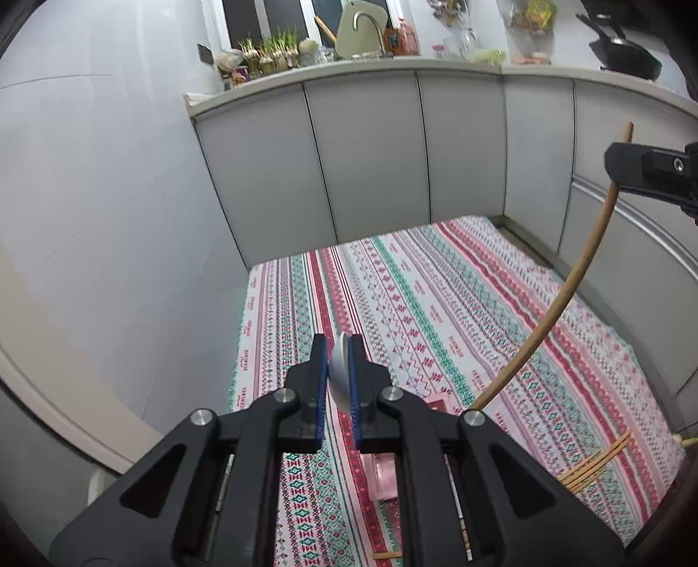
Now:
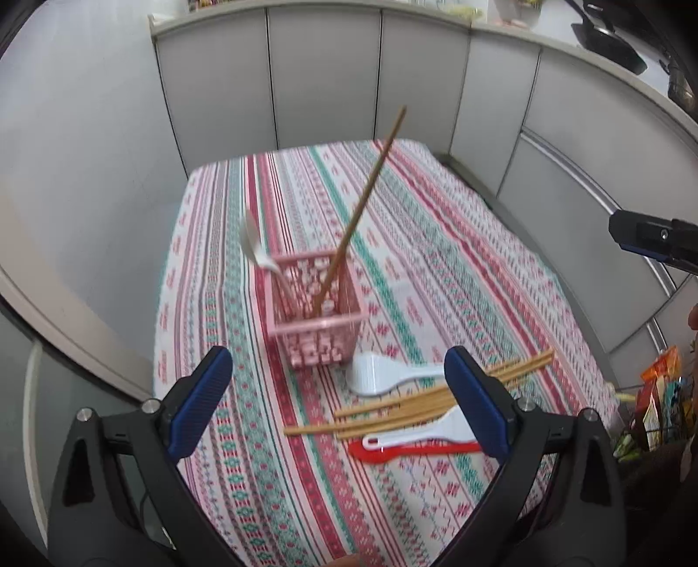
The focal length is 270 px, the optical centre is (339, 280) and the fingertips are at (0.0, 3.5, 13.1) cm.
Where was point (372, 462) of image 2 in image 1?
out of view
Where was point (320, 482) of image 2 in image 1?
out of view
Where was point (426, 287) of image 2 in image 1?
[513, 396]
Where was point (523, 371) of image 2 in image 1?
[603, 462]
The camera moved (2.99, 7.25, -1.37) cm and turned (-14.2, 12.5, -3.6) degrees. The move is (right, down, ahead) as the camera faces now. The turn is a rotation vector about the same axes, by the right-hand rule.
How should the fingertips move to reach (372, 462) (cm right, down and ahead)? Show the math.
Same point in image 1: out of view, so can't triangulate
Estimated depth ≈ 20.5 cm
Right of the camera ≈ 3.1 cm
Down from the camera ≈ 16.7 cm
From the fingertips = (right, down, depth) − fingertips = (3.1, 16.7, 20.5) − (0.0, 3.5, 13.1) = (3.1, 13.2, 7.4) cm
Between the fingers? no
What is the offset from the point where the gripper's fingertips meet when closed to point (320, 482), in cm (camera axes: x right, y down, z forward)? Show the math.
Same point in image 1: out of view, so can't triangulate
Estimated depth ≈ 19.1 cm
Right of the camera ≈ -1.7 cm
Down from the camera ≈ 18.2 cm
From the fingertips = (right, down, depth) − fingertips = (-1.7, 18.2, 19.1) − (0.0, 3.5, 13.1) = (-1.7, 14.7, 6.0) cm
Between the fingers? no
